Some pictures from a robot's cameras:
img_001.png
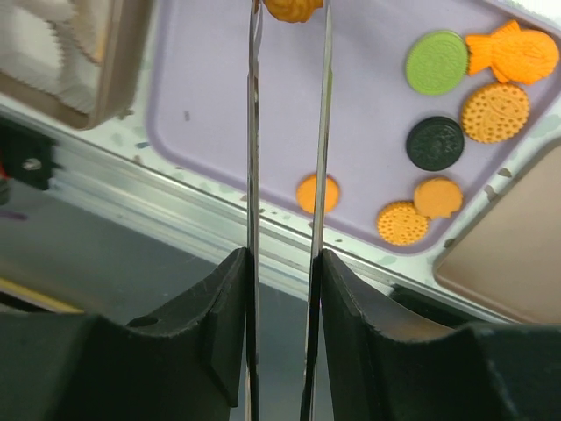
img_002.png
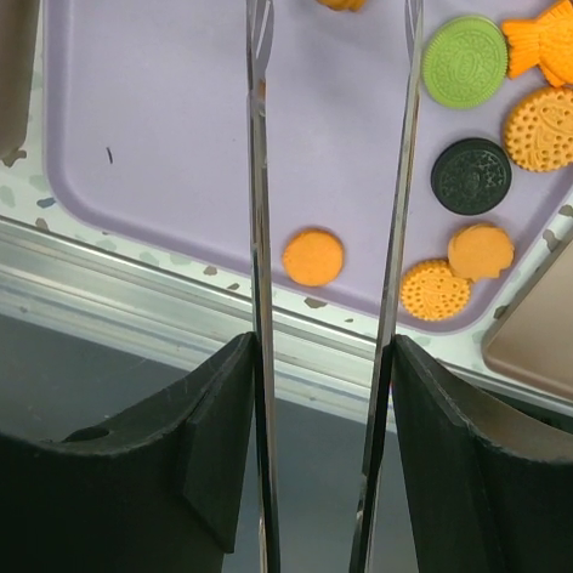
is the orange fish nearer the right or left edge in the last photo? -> right
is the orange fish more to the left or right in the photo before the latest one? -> right
